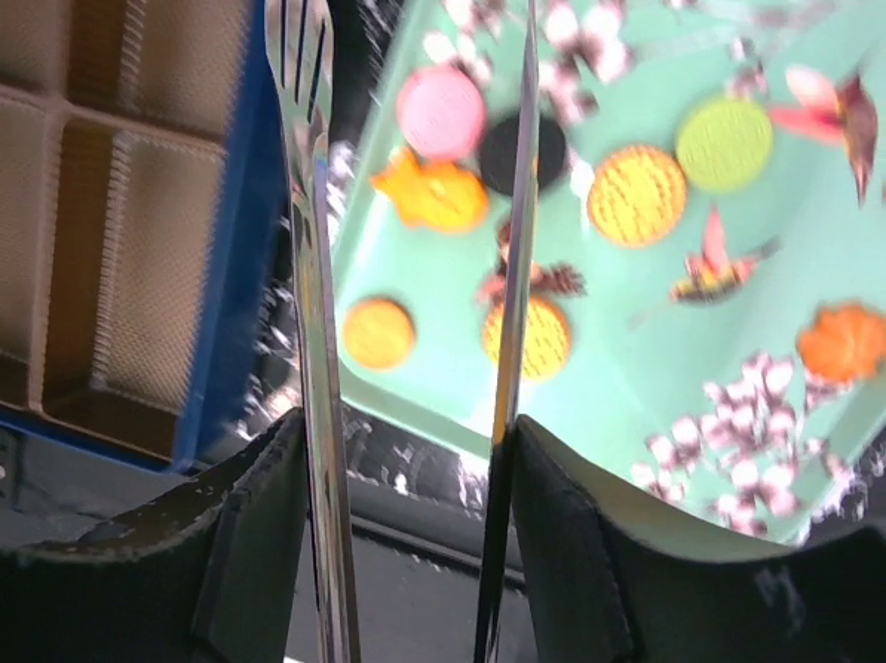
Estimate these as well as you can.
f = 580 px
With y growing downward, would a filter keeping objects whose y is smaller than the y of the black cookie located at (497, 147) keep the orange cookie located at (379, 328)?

No

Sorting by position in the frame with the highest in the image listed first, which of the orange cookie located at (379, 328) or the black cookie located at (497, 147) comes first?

The black cookie

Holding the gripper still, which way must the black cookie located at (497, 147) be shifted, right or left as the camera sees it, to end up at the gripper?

Left

